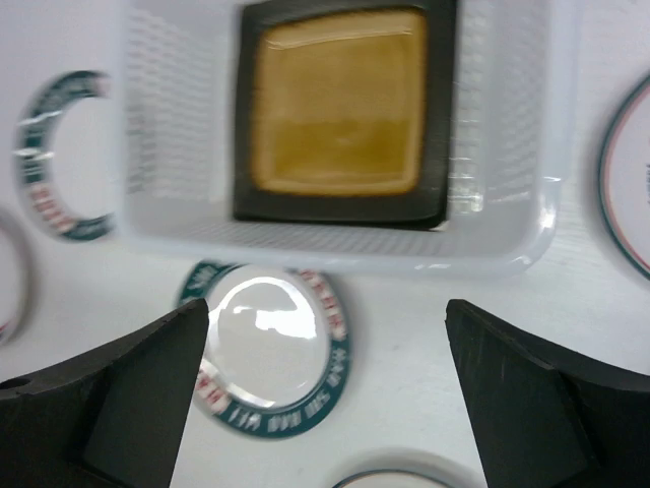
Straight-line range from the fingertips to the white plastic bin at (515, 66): 227 millimeters.
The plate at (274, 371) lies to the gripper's left.
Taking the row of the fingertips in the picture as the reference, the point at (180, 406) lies below it.
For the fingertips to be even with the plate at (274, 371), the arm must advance 96 millimeters.
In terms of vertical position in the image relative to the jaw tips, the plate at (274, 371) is further down.
